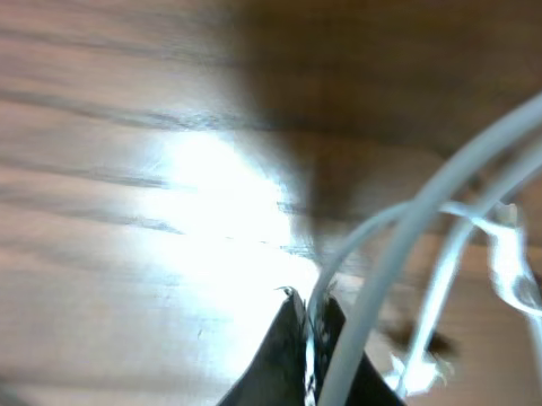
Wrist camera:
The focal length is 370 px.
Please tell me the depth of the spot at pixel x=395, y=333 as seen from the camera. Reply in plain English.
The distance from the camera to the spot at pixel x=395, y=333 is 0.128 m.
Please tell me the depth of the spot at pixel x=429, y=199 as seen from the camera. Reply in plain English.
In camera coordinates, the spot at pixel x=429, y=199 has a depth of 0.099 m.
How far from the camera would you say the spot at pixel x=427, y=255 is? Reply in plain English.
In this image, the depth of the spot at pixel x=427, y=255 is roughly 0.109 m.
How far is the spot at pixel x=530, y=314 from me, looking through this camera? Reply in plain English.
The z-distance from the camera to the spot at pixel x=530, y=314 is 0.119 m.
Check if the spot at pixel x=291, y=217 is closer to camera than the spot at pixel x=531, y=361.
Yes
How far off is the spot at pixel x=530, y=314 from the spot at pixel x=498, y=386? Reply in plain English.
Going straight from the spot at pixel x=498, y=386 to the spot at pixel x=530, y=314 covers 0.042 m.
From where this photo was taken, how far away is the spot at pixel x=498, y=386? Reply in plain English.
Measured from the camera, the spot at pixel x=498, y=386 is 0.140 m away.
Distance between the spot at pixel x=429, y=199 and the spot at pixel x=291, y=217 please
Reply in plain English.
Going straight from the spot at pixel x=429, y=199 to the spot at pixel x=291, y=217 covers 0.039 m.
